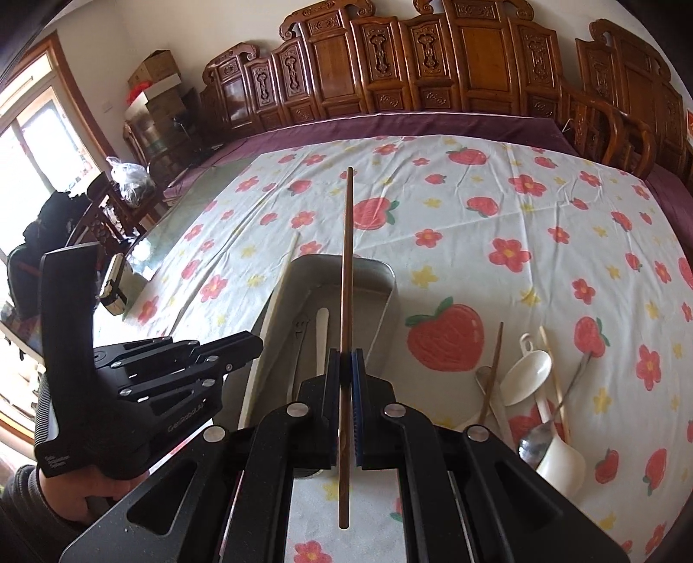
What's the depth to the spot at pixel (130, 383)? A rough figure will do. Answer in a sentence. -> The depth is 123 mm.
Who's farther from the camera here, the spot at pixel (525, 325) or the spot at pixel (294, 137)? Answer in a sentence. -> The spot at pixel (294, 137), it's more distant.
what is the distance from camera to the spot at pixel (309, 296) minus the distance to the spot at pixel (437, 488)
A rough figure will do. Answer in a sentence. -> The spot at pixel (309, 296) is farther by 275 mm.
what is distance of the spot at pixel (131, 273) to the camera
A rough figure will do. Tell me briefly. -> 536 mm or so.
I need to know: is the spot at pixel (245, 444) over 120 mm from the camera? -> no
